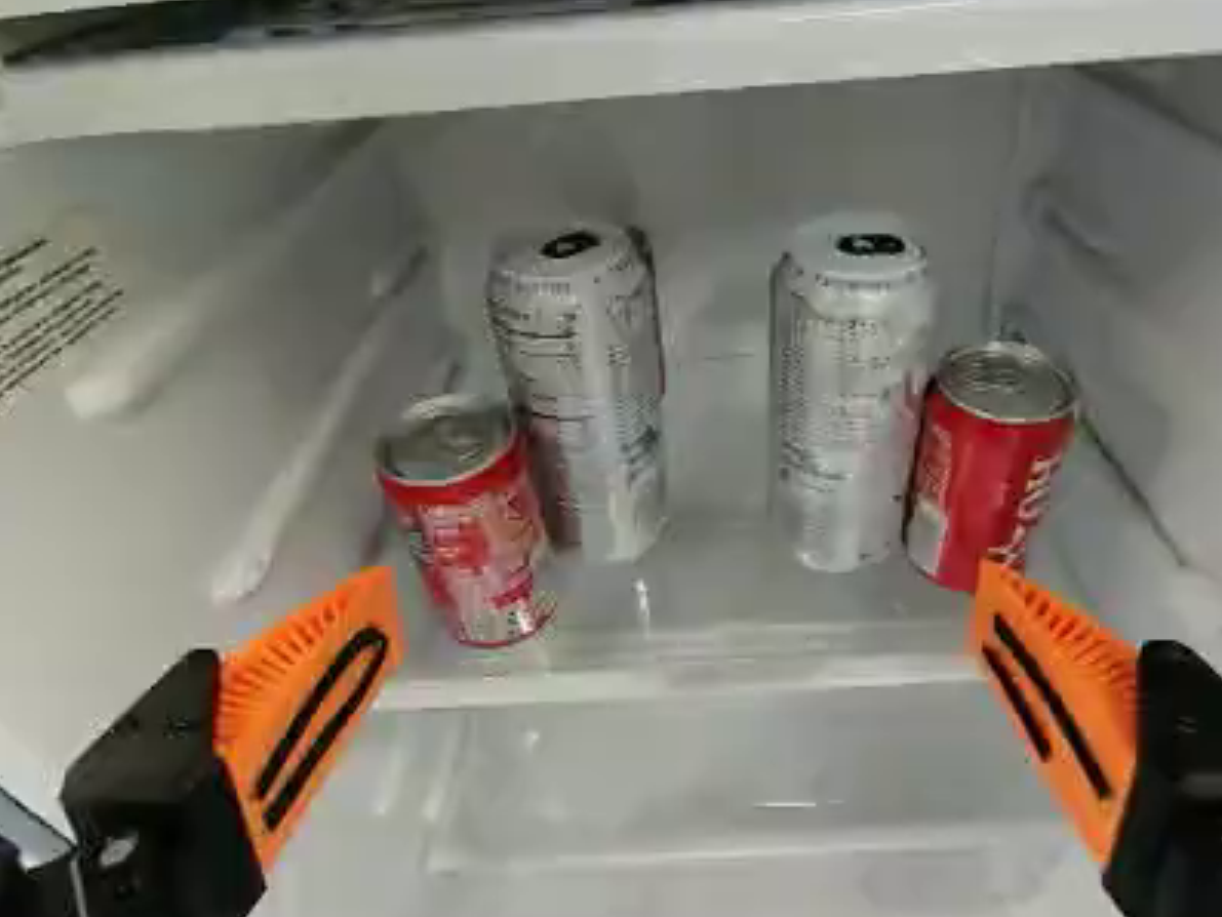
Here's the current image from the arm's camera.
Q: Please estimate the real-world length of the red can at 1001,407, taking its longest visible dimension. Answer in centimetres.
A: 11.1 cm or so.
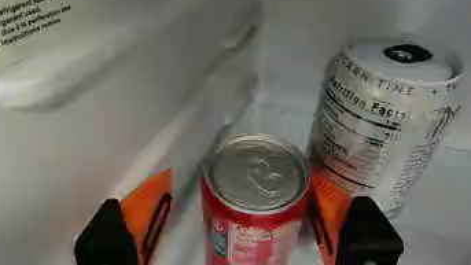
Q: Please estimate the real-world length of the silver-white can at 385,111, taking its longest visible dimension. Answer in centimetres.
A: 8.6 cm or so.
